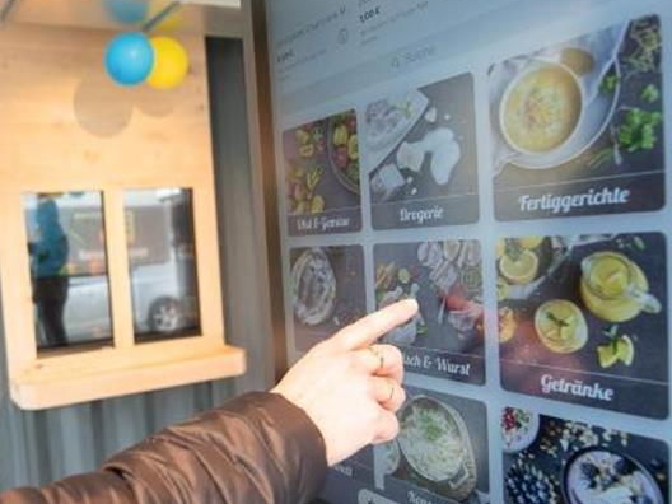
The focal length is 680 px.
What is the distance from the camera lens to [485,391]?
0.78 meters

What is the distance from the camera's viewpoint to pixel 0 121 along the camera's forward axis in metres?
2.91

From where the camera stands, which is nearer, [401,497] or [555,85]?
[555,85]

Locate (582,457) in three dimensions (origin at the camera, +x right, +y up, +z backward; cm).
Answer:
(23, -20, -70)

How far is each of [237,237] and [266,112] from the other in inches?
113

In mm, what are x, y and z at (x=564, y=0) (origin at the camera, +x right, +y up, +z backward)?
(197, 225, -688)

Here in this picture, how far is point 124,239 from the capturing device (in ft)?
10.7

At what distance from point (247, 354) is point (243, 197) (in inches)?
35.1

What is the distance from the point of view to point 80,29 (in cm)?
313

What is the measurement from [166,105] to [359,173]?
272 centimetres

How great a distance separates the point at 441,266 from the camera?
813 mm

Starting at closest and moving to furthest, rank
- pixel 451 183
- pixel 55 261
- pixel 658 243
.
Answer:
1. pixel 658 243
2. pixel 451 183
3. pixel 55 261

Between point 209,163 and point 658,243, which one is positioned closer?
point 658,243

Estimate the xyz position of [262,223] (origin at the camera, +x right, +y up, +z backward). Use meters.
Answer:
(-0.11, 0.04, -1.03)

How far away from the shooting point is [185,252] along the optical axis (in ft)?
11.6

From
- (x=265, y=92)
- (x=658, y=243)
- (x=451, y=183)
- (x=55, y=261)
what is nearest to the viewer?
(x=658, y=243)

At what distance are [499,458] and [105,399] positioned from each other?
2978 mm

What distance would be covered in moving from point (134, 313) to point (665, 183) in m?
3.07

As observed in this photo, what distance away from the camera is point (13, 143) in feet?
9.64

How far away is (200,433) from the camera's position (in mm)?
599

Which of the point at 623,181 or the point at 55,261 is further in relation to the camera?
the point at 55,261

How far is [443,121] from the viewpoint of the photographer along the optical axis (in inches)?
31.4

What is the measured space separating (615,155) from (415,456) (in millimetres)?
421
